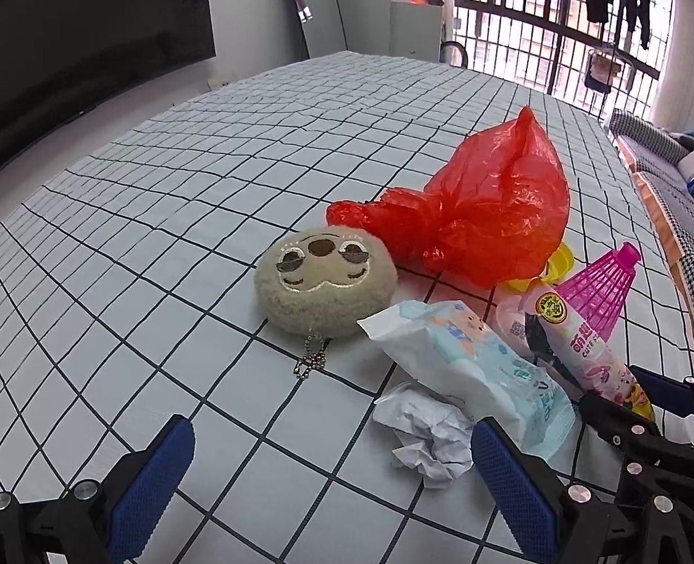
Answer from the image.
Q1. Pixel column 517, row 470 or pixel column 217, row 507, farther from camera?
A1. The more distant is pixel column 217, row 507.

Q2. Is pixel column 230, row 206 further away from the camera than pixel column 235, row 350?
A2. Yes.

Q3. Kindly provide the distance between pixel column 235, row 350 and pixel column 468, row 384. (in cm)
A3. Looks like 12.5 centimetres.

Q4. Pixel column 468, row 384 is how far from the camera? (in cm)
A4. It's roughly 13.1 centimetres from the lens.

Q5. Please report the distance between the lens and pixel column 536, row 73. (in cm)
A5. Approximately 281.7 centimetres.

